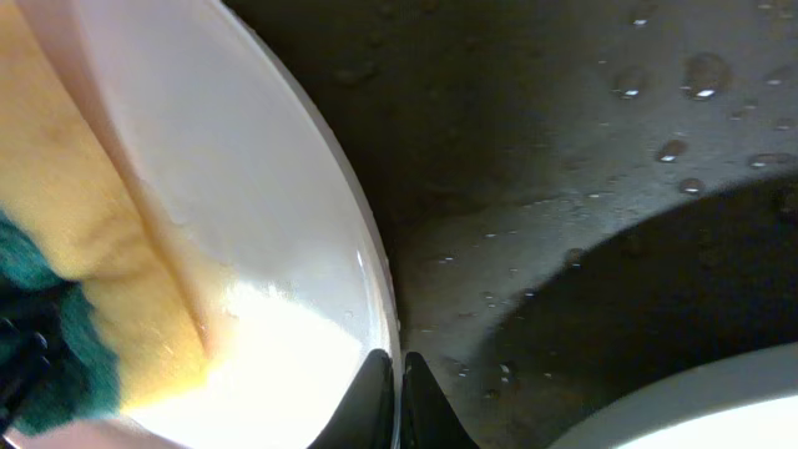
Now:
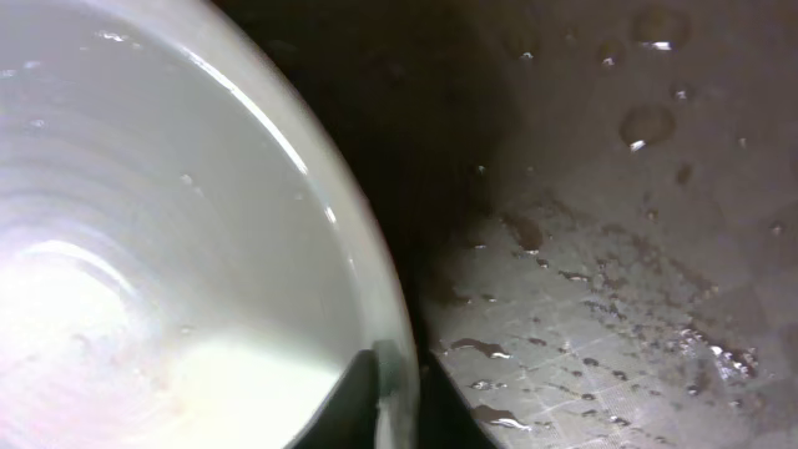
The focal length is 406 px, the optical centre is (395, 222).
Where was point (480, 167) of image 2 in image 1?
moved
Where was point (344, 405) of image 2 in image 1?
on the gripper
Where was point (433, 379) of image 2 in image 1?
on the gripper
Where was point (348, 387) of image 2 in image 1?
on the gripper
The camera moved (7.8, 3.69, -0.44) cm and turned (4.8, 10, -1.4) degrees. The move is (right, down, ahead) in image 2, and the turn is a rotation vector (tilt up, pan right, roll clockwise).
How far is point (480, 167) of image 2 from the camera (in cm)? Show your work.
In image 1: it moved, so can't triangulate
Depth ≈ 8.4 cm
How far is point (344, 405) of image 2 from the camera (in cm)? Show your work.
In image 1: it moves with the camera, so can't triangulate
Depth ≈ 6.7 cm
